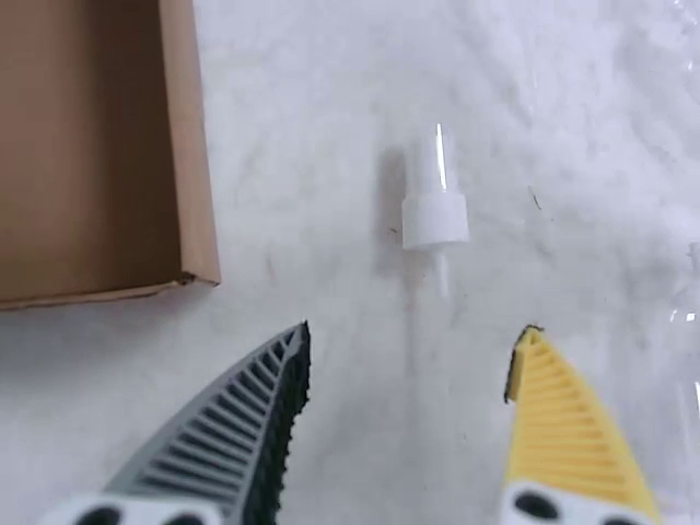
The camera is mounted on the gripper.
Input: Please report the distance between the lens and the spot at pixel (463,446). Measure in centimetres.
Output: 18.9 cm
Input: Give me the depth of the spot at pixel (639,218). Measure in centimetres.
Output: 20.8 cm
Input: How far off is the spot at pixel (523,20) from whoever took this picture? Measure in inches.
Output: 8.1 in
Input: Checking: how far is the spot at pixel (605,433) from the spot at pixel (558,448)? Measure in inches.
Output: 0.4 in
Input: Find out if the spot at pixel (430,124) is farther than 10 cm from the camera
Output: yes
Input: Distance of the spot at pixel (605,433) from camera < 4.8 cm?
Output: no
